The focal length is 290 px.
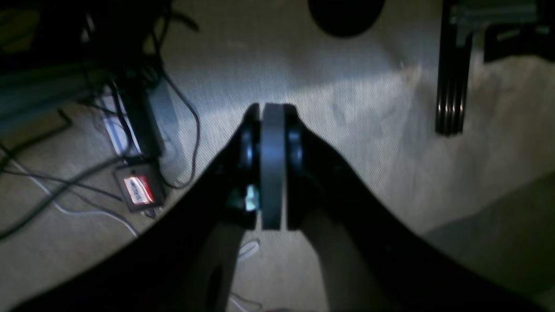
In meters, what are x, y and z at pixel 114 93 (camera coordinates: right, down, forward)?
(-0.364, -0.139, 0.643)

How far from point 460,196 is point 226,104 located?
931 millimetres

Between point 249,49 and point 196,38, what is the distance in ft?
0.438

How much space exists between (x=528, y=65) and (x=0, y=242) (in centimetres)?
164.8

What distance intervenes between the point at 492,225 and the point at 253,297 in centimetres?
99.9

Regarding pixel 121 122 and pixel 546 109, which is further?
pixel 546 109

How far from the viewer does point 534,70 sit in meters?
0.918

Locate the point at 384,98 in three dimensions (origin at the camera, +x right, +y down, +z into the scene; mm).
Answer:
(327, -175, 880)

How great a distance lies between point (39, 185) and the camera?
761 mm

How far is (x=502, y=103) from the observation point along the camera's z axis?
3.104 feet

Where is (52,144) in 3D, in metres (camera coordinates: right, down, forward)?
(-0.574, -0.030, 0.734)

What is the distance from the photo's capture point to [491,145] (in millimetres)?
1014

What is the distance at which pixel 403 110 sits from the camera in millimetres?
909

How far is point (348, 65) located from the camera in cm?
81.6

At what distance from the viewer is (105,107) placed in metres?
0.661

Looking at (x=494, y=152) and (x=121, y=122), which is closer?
(x=121, y=122)

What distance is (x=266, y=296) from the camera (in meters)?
1.082

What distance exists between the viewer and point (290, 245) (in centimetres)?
102.2

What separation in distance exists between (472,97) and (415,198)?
38.8 cm

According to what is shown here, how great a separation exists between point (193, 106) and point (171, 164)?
0.179 meters

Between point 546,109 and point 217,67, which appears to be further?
point 546,109
